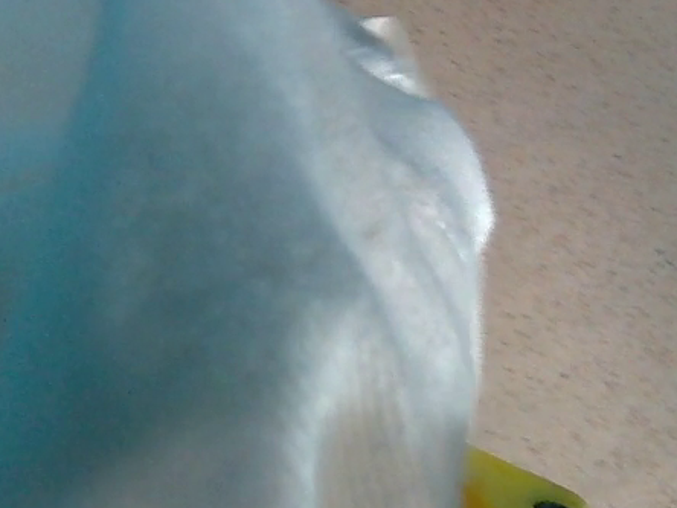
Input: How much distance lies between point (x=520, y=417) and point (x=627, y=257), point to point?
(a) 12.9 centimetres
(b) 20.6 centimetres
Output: a
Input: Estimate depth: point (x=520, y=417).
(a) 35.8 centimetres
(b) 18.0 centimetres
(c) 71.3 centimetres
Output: a
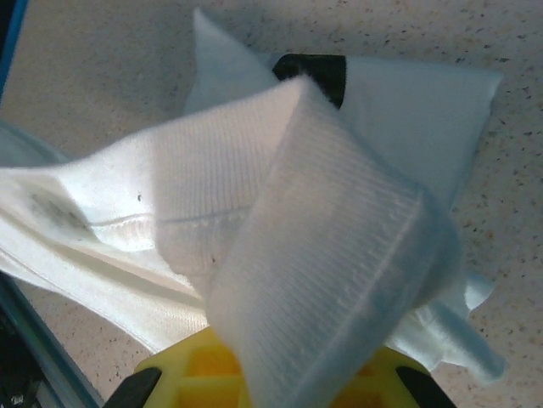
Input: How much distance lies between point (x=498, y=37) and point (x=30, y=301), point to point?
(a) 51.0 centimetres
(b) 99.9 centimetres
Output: a
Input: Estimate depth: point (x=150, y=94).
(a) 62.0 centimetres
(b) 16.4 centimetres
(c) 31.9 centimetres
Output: c
